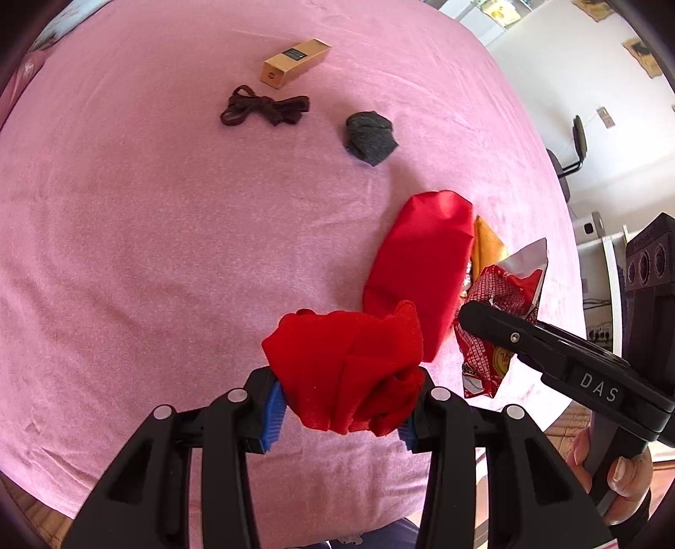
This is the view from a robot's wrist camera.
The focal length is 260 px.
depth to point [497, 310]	12.4 cm
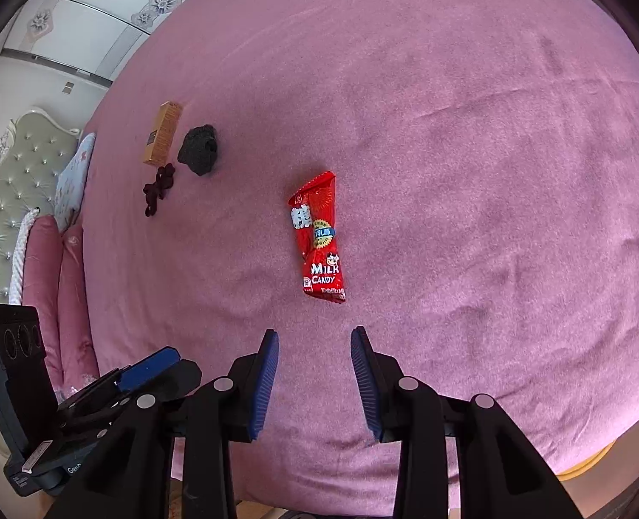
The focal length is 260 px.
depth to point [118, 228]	48.8 cm
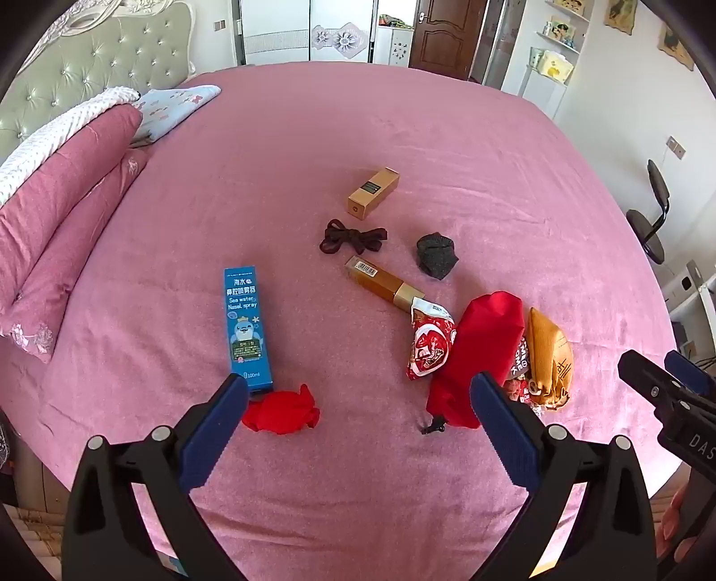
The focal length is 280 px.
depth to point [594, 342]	36.5 cm
